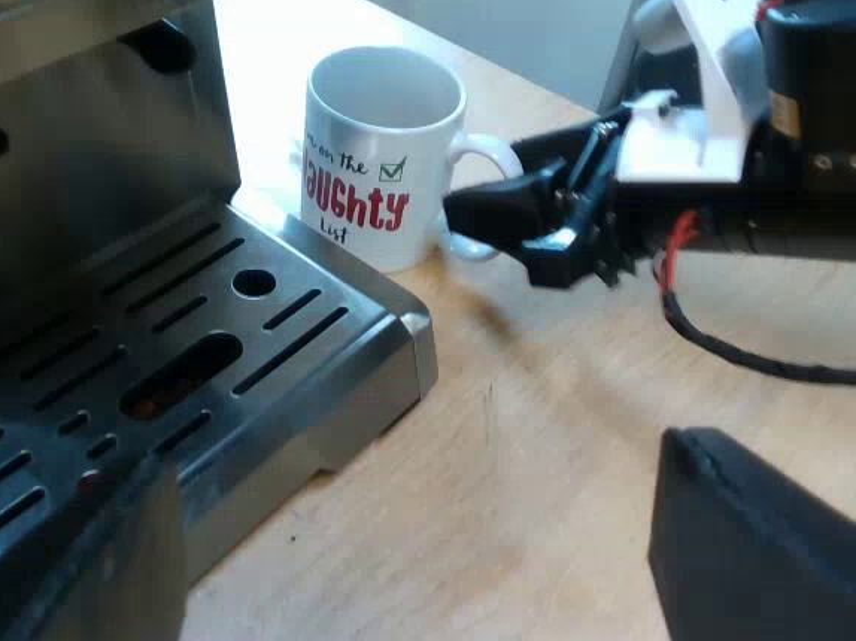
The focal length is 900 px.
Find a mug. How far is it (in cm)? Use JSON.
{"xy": [379, 149], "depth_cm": 42.5}
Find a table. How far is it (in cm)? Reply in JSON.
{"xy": [573, 447], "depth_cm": 41.9}
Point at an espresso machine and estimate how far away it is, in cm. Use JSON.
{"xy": [66, 149], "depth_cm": 34.5}
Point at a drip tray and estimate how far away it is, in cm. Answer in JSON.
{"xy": [349, 336], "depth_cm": 37.2}
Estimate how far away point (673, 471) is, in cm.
11.2
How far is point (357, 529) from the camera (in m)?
0.374
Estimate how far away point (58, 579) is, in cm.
8.4
